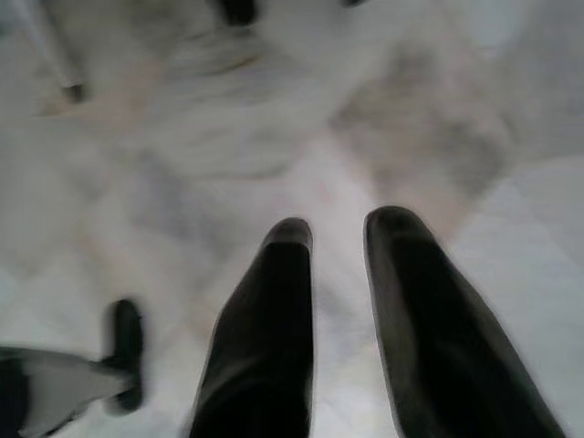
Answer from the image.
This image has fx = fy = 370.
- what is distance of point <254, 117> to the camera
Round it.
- Roughly 75 cm from the viewpoint.
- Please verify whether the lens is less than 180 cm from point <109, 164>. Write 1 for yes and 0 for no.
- 1
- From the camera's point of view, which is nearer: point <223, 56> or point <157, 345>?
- Looks like point <157, 345>.
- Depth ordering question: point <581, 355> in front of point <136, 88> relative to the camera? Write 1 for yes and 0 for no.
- 1
